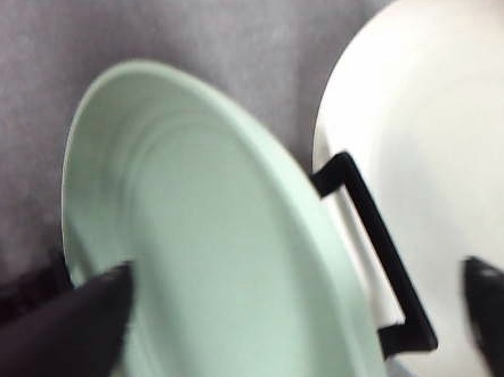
[INFO] Own-frame vertical fingertip shift toward the green plate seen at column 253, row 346: down
[INFO] lateral correction for the green plate: left
[INFO] the green plate forward distance from tips along the approach axis: 4 centimetres
